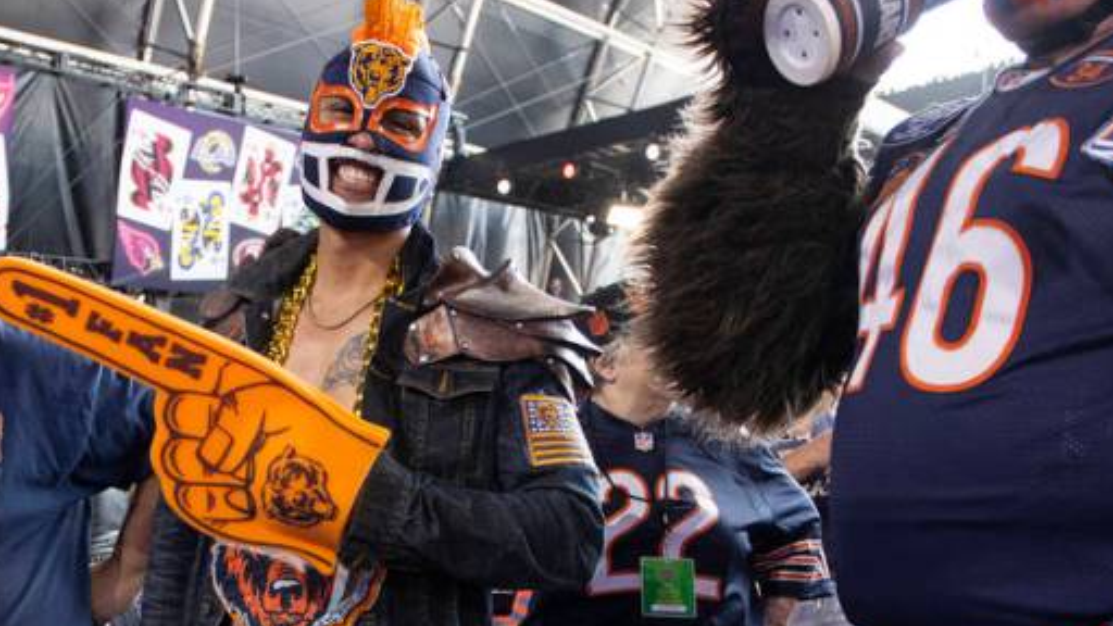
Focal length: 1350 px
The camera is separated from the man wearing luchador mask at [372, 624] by 1.80 m.
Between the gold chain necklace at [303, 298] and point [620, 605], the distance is 1.08 m.
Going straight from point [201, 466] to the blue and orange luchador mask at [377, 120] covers 0.61 m.
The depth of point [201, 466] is 1.64 m.
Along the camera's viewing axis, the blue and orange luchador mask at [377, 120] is 1.93 m out.
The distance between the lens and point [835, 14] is 1.40 m.
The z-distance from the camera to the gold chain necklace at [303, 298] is 2.06 m.
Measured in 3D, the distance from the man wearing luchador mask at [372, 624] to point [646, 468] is 1.19 m.
